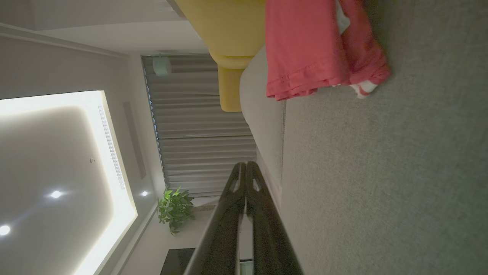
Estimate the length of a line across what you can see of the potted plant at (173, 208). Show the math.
True size ≈ 69.0 cm
Opposite edges: (159, 221), (189, 196)
Apparent size = √((189 - 159)² + (221 - 196)²) = 39 px
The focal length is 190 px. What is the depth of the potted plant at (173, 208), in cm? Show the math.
Depth = focal length × true size / apparent size = 190 × 69.0 / 39 = 336.2 cm
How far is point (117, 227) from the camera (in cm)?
312.8
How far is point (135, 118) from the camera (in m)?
3.596
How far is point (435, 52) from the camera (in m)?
0.099
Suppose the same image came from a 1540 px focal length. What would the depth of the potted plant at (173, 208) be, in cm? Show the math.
Depth = focal length × true size / apparent size = 1540 × 69.0 / 39 = 2724.6 cm
